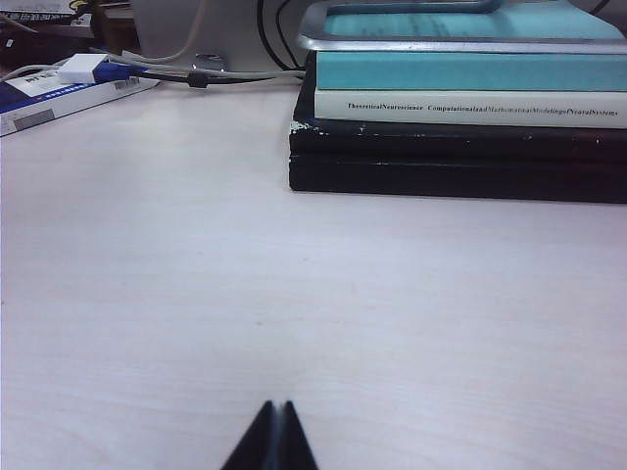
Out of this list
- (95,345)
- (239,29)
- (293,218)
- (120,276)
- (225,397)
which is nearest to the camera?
(225,397)

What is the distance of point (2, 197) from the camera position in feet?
1.192

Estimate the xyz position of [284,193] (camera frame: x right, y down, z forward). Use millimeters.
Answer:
(-28, -33, 366)

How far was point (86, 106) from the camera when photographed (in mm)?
503

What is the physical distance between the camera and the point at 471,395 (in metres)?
0.222

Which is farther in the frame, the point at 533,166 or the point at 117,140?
the point at 117,140

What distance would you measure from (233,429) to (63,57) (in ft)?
1.784

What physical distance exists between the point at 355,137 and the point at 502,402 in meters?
0.213

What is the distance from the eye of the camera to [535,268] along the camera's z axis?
0.966 ft

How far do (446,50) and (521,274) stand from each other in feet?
0.590

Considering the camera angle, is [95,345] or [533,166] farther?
[533,166]

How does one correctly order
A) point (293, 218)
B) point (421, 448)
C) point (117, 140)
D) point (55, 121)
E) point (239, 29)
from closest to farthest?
point (421, 448) < point (293, 218) < point (117, 140) < point (55, 121) < point (239, 29)

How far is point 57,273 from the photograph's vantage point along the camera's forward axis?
0.292 m

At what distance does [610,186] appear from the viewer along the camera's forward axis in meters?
0.349

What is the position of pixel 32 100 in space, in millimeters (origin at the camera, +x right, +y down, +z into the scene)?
(-300, -140, 468)

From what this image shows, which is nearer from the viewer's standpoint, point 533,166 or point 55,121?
point 533,166

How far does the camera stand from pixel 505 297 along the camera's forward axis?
0.274 metres

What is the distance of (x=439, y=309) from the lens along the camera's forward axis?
26.6 centimetres

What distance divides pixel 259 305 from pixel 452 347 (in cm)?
11.3

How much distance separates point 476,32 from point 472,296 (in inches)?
9.57

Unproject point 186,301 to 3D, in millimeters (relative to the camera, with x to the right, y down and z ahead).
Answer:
(-81, 41, 272)

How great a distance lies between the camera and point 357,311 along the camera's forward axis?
0.868 ft

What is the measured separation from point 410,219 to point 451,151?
0.214 feet
